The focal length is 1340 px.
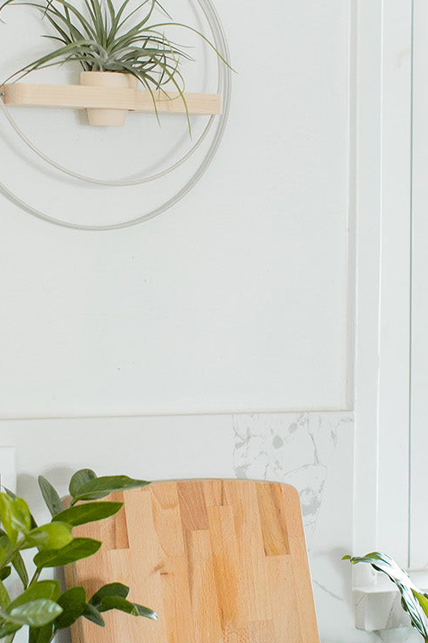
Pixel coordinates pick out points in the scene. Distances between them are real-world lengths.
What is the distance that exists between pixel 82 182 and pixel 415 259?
1.55ft

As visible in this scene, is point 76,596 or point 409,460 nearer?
point 76,596

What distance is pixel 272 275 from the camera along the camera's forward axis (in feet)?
5.23

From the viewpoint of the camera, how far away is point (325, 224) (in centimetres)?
162

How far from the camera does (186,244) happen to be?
155 cm

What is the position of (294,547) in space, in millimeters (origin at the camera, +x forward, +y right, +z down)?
(1555, 93, 260)

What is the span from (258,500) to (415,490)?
281 mm

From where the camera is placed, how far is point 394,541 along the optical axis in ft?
5.61

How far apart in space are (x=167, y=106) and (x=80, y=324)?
26 cm

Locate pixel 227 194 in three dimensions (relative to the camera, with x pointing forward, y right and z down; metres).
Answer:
(1.57, 0.02, -0.15)

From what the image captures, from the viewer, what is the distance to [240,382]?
1574 mm

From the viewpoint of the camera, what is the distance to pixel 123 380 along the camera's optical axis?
1511mm

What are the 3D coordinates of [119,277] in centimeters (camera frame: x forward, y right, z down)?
(151, -11, -5)

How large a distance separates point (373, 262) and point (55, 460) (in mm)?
467

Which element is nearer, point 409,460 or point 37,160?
point 37,160

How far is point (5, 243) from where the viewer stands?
1.45 m

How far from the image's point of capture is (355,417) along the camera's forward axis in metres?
1.63

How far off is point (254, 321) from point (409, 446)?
0.97 feet

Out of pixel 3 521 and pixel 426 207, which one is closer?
pixel 3 521

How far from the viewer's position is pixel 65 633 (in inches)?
58.4

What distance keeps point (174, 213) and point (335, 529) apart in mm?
425
